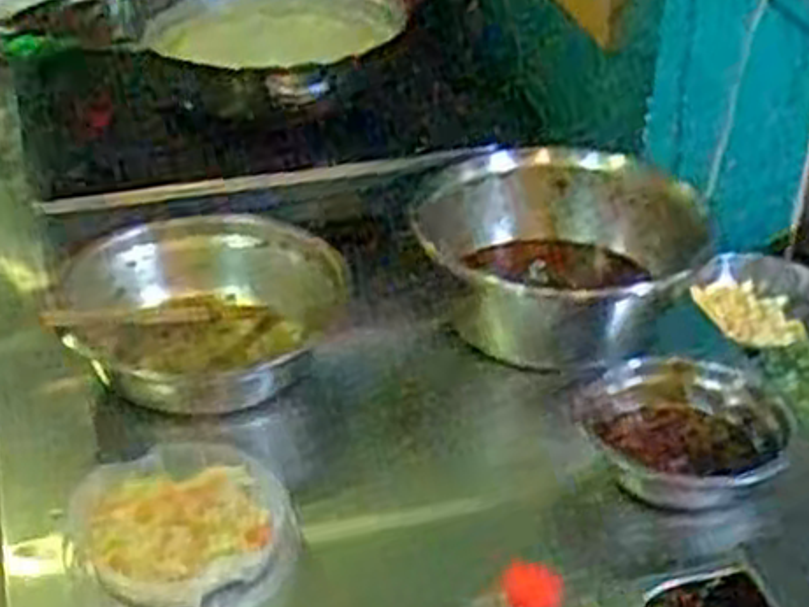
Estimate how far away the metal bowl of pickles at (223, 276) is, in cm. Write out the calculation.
Edges: (54, 297), (350, 297)
True size ≈ 25.4 cm
Apparent size = 350 - 54 = 296 px
Focal length ≈ 1290 px
Depth = focal length * true size / apparent size = 1290 * 25.4 / 296 = 110.7 cm
